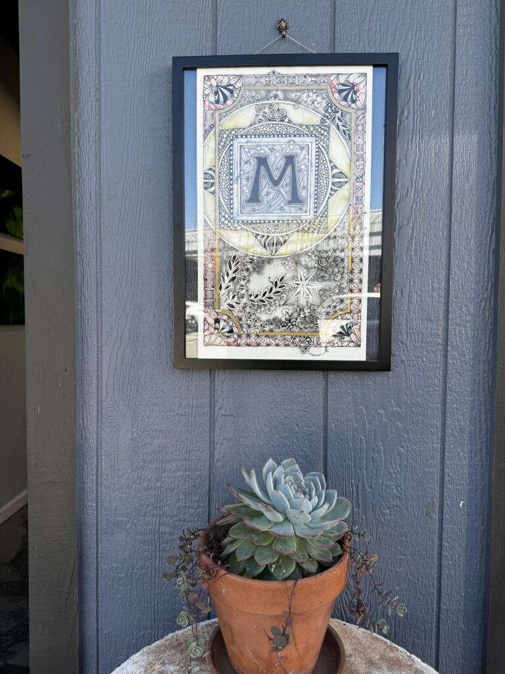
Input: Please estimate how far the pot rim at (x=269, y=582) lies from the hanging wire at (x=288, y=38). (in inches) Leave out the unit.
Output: 35.8
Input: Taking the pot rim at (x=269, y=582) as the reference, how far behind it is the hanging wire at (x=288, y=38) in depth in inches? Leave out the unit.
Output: 8.7
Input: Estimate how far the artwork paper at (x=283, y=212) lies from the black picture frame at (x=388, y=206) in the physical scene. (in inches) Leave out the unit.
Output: 7.3
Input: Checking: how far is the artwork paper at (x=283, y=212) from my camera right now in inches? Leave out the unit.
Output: 39.0
